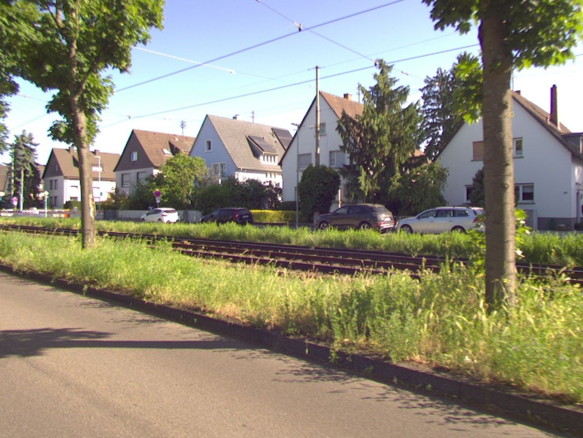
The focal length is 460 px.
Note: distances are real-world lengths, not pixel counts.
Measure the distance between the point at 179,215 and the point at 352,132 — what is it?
64.8 feet

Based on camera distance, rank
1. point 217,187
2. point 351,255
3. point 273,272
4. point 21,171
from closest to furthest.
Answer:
point 273,272
point 351,255
point 217,187
point 21,171

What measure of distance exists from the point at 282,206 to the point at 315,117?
8.05m

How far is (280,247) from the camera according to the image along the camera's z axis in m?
17.4

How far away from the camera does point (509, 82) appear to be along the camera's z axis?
4494 millimetres

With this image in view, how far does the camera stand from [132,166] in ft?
199

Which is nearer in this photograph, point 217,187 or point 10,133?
point 10,133

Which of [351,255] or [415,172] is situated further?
[415,172]

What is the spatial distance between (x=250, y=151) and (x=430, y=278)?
41.4 meters

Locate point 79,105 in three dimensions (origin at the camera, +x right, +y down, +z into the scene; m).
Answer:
(-5.13, -2.69, 11.23)

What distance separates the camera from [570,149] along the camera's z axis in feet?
84.6

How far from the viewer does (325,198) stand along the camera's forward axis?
1229 inches

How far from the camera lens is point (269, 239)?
1854cm

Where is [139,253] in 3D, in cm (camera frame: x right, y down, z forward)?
(-363, 80, 1125)

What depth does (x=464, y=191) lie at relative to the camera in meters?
30.3

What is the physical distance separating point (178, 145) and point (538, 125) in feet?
158

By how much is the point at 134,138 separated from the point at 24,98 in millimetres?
43503

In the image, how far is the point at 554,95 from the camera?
1233 inches

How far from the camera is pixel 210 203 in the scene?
40.1 meters

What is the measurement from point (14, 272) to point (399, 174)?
23695 mm

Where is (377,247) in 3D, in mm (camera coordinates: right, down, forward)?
(2867, 916, 15068)

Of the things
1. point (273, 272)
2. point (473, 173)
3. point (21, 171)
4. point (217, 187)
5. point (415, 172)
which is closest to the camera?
point (273, 272)

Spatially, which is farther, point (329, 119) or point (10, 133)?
point (329, 119)
